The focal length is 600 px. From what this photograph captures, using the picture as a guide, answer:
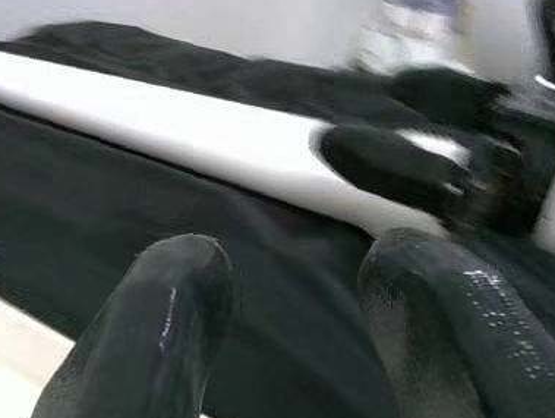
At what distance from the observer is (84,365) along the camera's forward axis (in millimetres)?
64

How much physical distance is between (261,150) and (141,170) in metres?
0.078

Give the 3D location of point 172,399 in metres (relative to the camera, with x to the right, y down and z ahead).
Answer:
(-0.011, 0.020, 0.061)

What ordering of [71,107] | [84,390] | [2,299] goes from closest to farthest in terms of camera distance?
[84,390] < [2,299] < [71,107]

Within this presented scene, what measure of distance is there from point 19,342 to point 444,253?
7.80 inches

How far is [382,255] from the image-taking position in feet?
0.304

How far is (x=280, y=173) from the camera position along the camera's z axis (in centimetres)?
35.5

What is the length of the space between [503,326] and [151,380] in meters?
0.038

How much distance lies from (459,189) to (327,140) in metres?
0.077

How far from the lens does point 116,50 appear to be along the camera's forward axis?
61.1 centimetres

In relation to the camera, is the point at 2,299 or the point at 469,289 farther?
the point at 2,299

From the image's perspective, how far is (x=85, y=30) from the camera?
645mm

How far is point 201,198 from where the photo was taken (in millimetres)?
349

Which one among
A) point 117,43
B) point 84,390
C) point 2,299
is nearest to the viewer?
point 84,390

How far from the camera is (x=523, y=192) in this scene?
0.856 feet

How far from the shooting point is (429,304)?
75mm

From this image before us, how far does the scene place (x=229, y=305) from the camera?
0.299 feet

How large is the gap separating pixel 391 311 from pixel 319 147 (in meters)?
0.239

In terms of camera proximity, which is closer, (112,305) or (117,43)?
(112,305)

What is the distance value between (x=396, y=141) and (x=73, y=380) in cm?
24.8

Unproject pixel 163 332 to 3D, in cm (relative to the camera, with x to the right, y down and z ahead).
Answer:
(-1.3, 1.4, 6.6)

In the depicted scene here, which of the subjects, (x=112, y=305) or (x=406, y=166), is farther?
(x=406, y=166)

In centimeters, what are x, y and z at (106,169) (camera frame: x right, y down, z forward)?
(-10.8, -2.5, 37.3)
